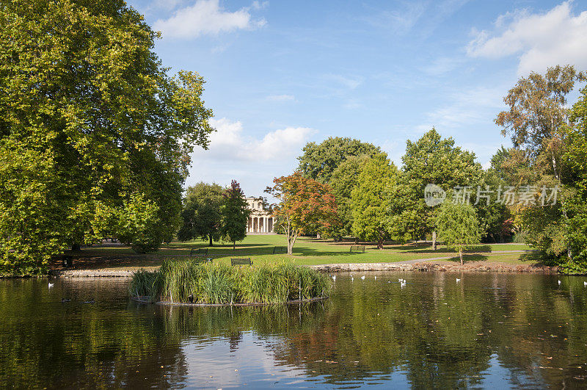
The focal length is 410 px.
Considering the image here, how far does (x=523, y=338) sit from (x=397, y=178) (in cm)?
4300

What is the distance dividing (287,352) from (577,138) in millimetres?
29557

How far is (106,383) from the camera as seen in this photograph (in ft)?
29.8

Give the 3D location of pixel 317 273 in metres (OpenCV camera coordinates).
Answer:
(1.28, 4.21, 21.84)

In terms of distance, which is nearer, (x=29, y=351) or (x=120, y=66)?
(x=29, y=351)

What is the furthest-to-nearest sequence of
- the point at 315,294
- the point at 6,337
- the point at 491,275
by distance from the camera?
the point at 491,275
the point at 315,294
the point at 6,337

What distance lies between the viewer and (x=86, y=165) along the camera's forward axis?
3056 centimetres

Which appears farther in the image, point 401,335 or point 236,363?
point 401,335

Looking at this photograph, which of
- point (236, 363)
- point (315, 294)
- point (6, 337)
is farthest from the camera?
point (315, 294)

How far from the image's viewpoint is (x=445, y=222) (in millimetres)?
40531

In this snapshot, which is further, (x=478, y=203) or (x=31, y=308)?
(x=478, y=203)

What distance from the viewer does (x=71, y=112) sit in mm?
28156

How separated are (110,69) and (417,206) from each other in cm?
3715

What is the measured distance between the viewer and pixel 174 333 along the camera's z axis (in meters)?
14.0

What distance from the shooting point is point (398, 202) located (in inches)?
2046

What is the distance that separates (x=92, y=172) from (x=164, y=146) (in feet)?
20.3

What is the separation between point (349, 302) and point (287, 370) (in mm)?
10423

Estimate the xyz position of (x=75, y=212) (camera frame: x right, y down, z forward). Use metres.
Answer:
(-15.86, 1.28, 29.61)

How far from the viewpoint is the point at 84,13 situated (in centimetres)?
2991

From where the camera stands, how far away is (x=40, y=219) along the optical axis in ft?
94.1

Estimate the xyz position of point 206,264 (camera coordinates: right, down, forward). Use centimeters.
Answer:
(-435, 345, 2041)

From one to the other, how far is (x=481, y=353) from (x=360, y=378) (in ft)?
14.2

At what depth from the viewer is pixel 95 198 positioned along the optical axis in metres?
31.2
